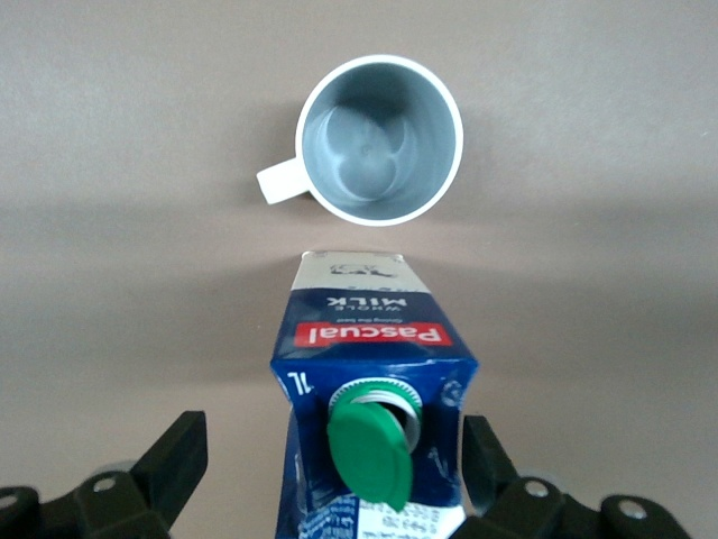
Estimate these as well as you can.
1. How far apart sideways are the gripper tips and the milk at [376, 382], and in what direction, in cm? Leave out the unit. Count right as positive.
1.5
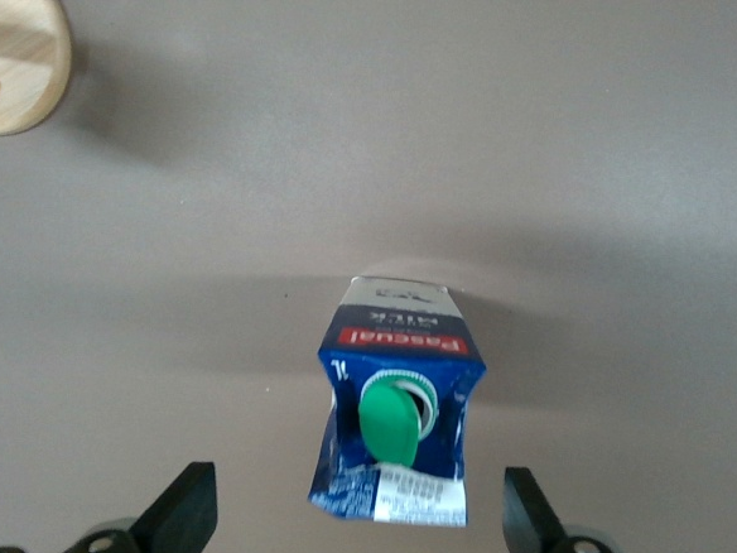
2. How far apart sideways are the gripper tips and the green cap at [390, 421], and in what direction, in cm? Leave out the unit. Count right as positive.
1.0
